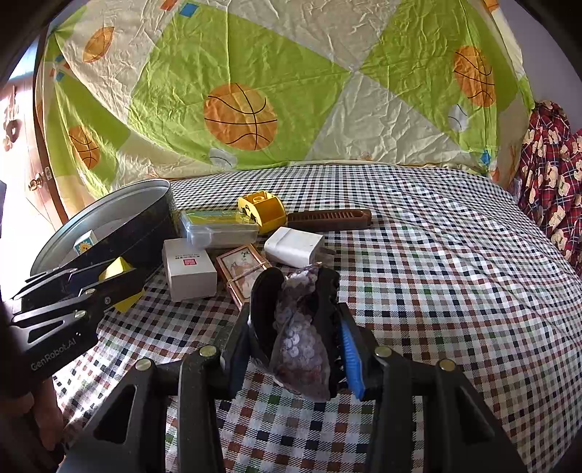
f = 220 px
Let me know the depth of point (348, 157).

0.450 m.

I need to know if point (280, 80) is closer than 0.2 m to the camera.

Nope.

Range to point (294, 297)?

0.104 m.

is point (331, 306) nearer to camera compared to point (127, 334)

Yep.

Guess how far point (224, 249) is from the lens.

0.216 m.

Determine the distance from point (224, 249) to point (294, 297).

0.133 m.

